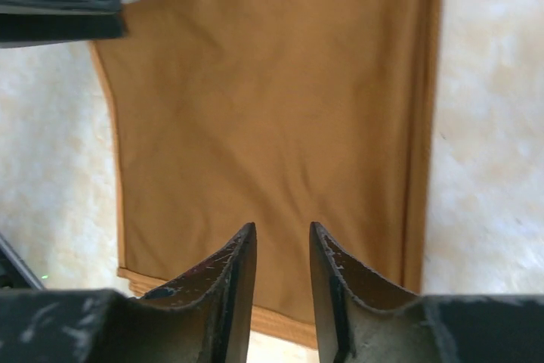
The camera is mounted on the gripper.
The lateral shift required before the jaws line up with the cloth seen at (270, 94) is 0.9 centimeters left.
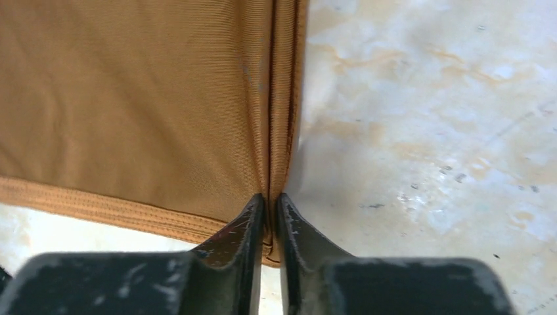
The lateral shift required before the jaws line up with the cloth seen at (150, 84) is 6.7 centimeters left.
